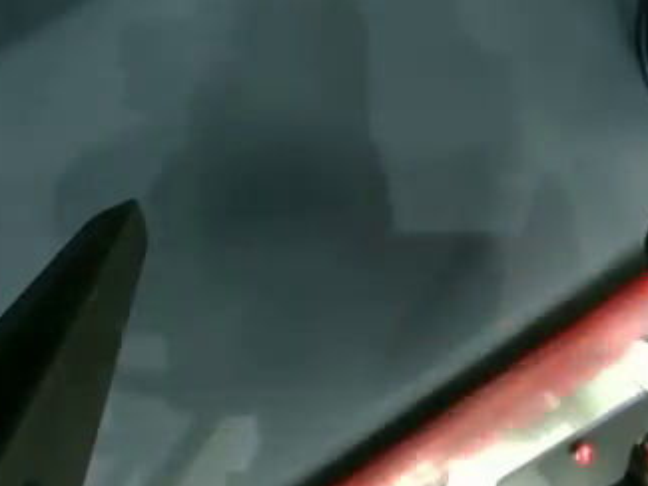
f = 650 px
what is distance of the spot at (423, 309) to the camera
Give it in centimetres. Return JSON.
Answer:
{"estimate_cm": 17.1}
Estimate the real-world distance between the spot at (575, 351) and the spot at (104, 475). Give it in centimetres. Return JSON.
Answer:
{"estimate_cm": 12.8}
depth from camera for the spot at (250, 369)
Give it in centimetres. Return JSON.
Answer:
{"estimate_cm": 17.1}
